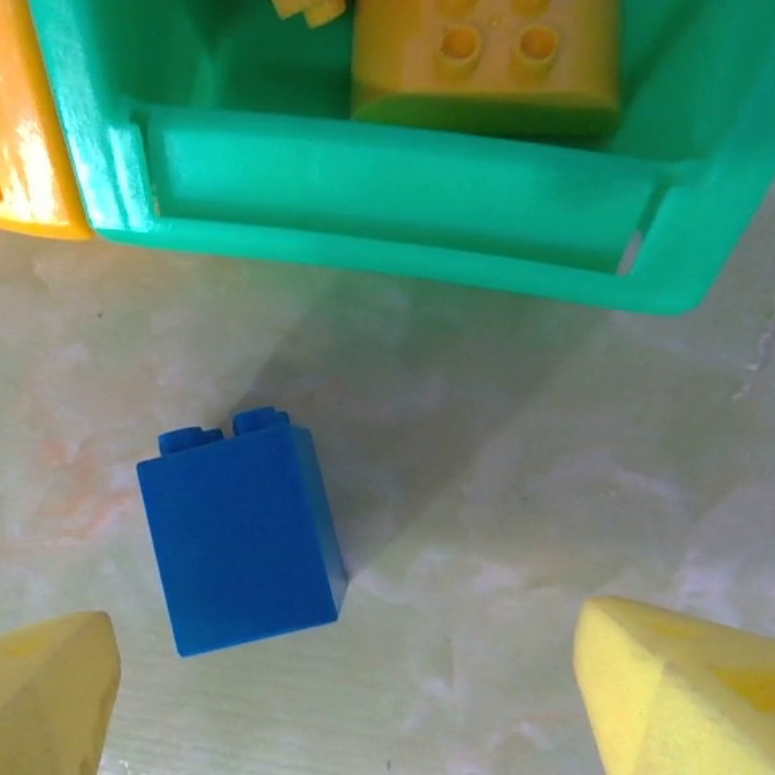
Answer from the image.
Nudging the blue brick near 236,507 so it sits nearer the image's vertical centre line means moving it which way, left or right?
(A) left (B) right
(B) right
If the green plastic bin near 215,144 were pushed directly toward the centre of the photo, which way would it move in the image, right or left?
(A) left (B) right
(B) right
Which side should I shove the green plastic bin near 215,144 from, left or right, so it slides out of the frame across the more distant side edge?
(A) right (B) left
(B) left
